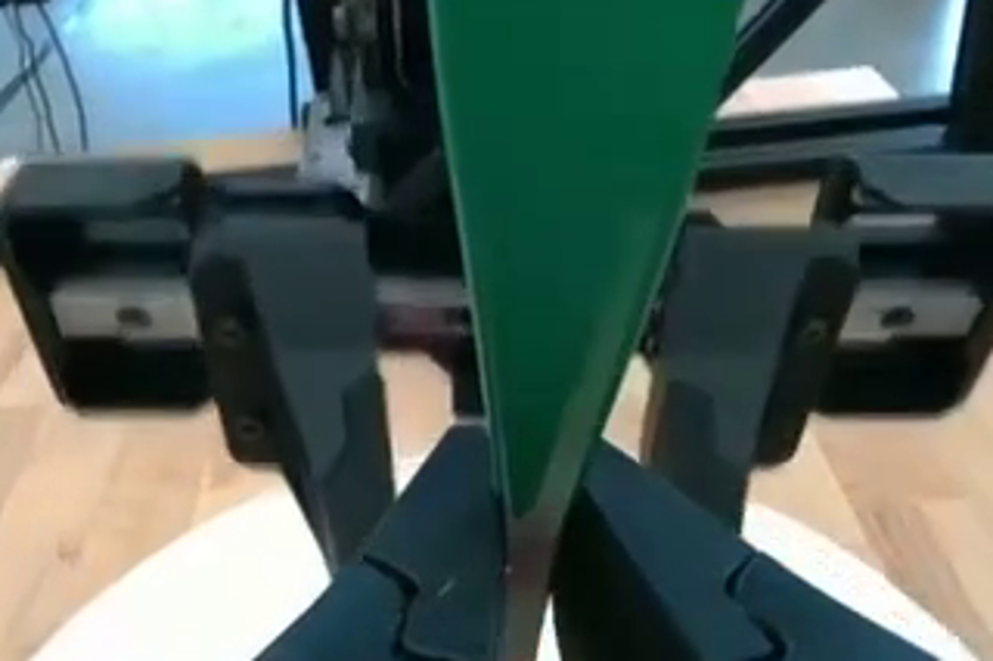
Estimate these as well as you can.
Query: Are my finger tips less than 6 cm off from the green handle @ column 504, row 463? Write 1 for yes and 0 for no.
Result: 1
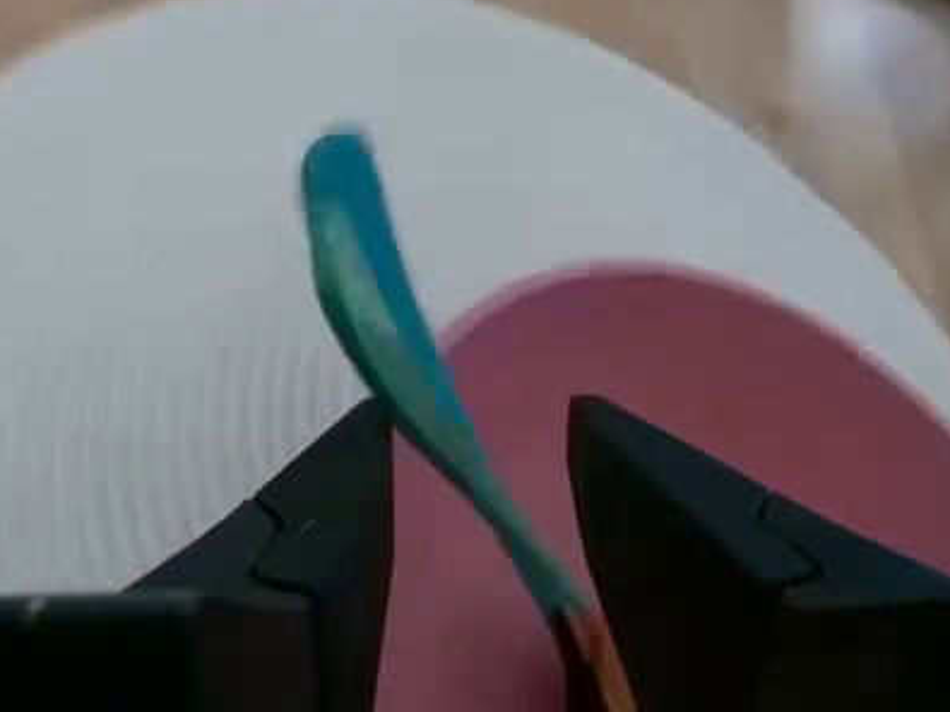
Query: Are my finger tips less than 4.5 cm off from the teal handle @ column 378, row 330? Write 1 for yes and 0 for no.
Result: 1
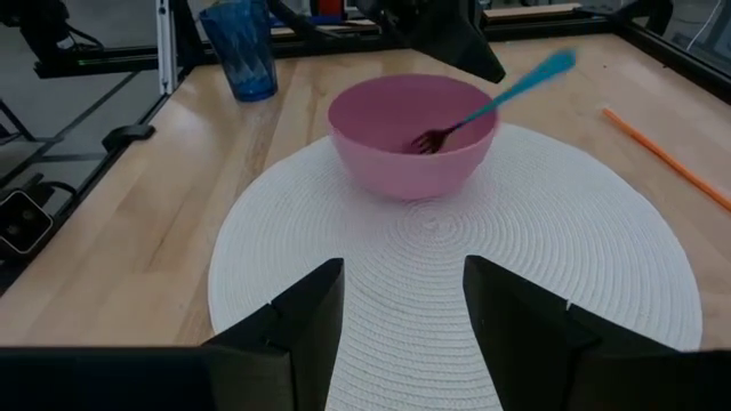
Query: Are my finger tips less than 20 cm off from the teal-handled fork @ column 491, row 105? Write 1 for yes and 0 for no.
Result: 0
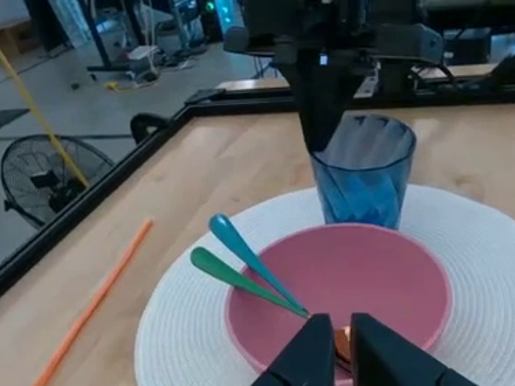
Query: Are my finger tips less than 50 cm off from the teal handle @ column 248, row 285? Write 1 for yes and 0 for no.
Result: 1
